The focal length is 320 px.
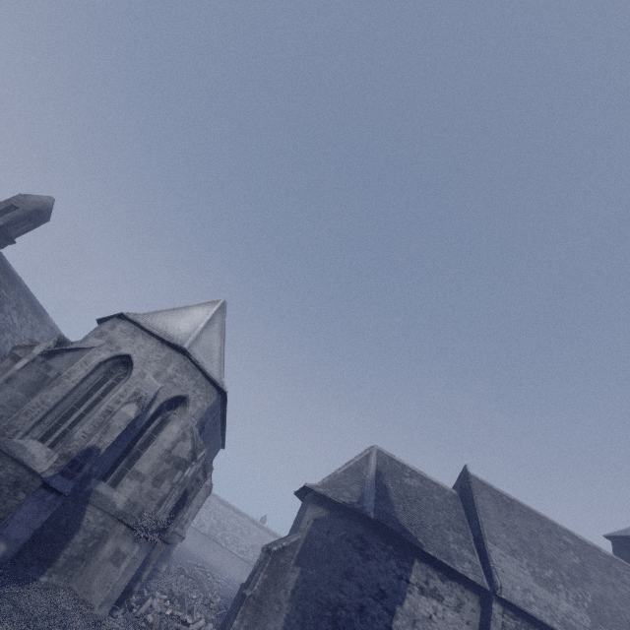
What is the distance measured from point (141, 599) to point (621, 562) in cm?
2706

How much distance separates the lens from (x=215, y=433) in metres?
17.2

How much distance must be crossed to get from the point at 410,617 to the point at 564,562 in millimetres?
10602

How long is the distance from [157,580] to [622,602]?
25.0m

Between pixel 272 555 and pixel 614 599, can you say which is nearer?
pixel 272 555

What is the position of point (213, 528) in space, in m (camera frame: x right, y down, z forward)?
(-18.03, 37.72, 55.75)

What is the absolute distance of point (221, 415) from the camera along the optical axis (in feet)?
52.8

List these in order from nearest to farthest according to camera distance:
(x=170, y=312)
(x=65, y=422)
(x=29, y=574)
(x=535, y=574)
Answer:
(x=29, y=574) < (x=65, y=422) < (x=170, y=312) < (x=535, y=574)

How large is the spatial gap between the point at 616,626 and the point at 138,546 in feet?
72.9

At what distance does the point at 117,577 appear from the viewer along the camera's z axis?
30.5 ft

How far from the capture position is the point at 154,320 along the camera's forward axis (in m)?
13.1

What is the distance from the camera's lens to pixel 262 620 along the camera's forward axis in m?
13.6

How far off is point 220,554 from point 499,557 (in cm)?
5304

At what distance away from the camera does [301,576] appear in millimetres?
14359

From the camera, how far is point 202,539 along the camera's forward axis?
53.5 meters

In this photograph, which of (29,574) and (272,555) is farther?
(272,555)

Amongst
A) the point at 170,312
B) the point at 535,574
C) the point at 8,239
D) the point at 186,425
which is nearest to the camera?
the point at 186,425

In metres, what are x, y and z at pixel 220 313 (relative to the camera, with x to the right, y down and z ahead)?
(-4.93, -0.08, 16.52)

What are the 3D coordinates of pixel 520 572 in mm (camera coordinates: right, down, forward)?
(10114, 12686, 15523)

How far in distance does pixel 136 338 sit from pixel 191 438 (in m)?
4.42

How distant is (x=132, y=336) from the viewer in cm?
1210

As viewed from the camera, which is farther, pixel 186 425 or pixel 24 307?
pixel 24 307

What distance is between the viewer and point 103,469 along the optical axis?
1009 cm
